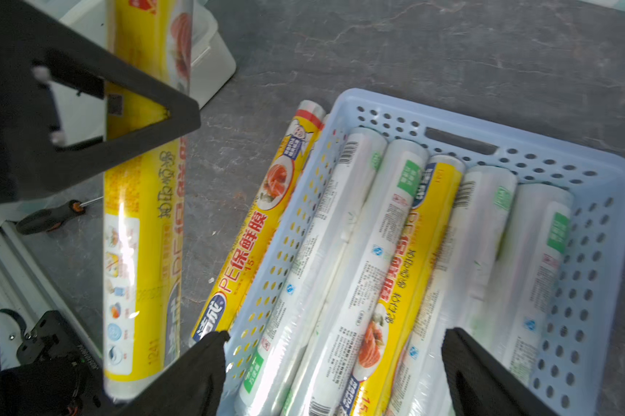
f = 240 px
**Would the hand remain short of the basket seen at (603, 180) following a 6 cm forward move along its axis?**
yes

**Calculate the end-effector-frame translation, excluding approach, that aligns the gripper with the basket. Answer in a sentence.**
Move 22.3 cm right and 1.9 cm up to align with the basket.

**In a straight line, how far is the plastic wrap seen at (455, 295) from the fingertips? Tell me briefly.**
Close to 17.0 cm.

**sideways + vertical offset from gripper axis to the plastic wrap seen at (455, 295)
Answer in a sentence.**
To line the gripper up with the plastic wrap seen at (455, 295) in its own frame, it should move 11.1 cm right and 7.5 cm down.

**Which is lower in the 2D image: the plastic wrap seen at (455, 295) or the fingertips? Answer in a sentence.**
The fingertips are lower in the 2D image.

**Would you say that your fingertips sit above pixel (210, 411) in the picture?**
Yes.

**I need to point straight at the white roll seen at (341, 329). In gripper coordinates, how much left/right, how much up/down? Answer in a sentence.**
In the tool frame, pointing the fingers straight at the white roll seen at (341, 329) calls for a shift of 0.7 cm right and 10.7 cm down.

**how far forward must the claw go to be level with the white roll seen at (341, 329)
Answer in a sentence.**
I'd say 9.7 cm.

